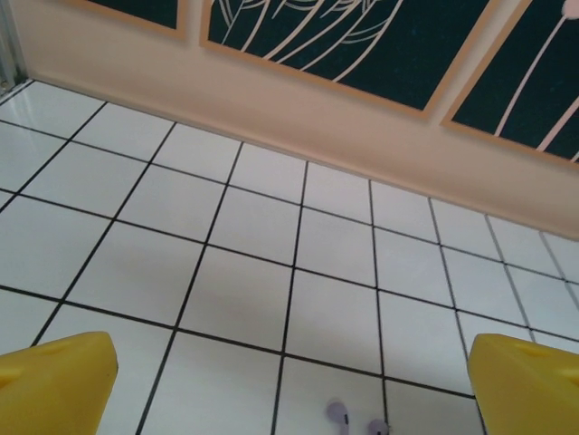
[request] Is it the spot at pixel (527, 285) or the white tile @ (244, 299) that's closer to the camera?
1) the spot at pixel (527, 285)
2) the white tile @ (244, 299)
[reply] 2
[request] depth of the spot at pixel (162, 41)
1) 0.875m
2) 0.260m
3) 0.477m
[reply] 3
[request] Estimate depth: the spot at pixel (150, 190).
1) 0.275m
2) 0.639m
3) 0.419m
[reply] 3
